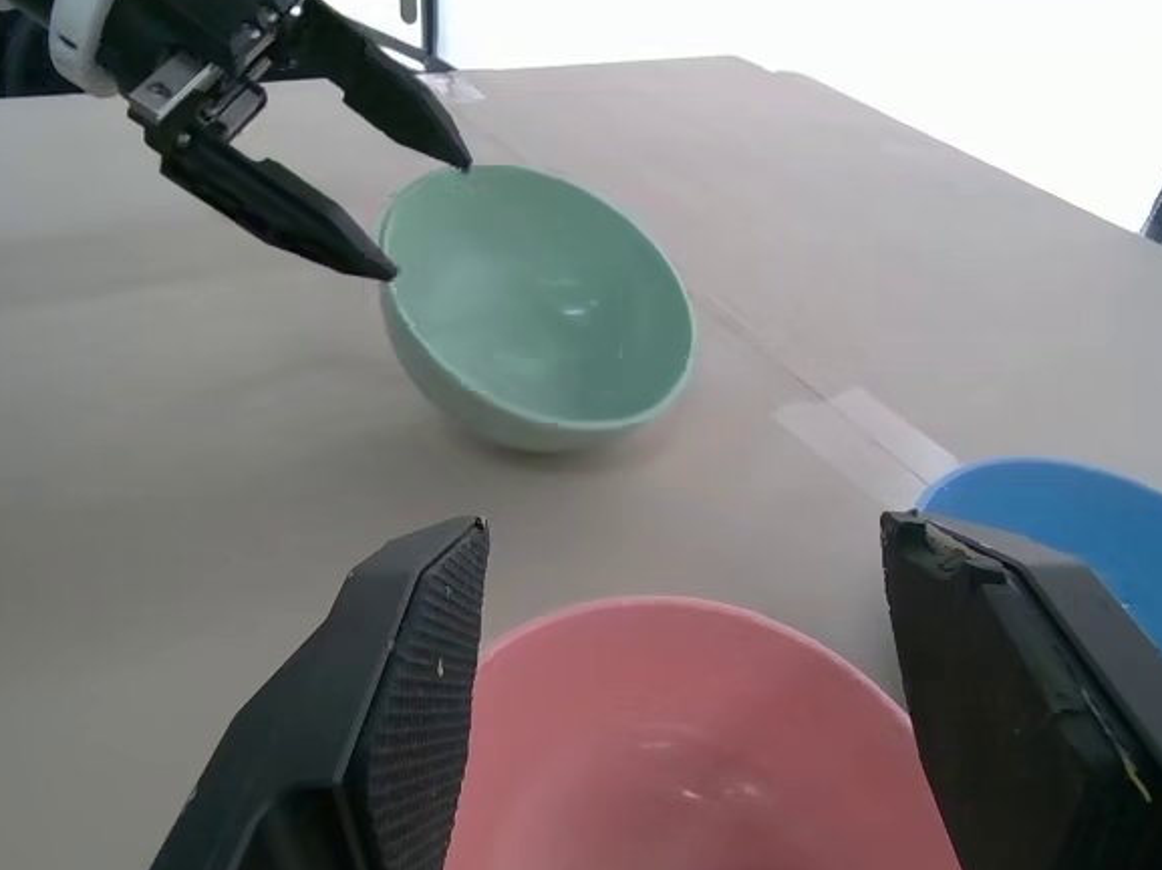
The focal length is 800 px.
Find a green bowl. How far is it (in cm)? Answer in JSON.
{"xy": [544, 305], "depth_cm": 37.8}
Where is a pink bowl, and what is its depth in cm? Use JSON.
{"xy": [683, 780], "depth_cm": 21.9}
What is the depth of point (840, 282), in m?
0.51
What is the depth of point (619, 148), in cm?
62.1
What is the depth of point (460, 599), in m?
0.09
